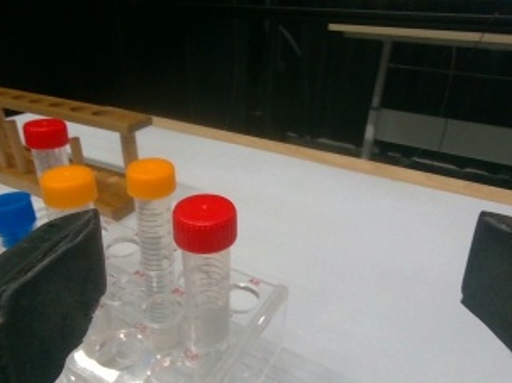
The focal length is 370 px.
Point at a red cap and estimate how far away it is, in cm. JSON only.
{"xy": [204, 212], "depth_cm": 11.7}
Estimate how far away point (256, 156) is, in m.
0.495
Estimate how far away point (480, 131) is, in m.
1.513
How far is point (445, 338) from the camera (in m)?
0.235
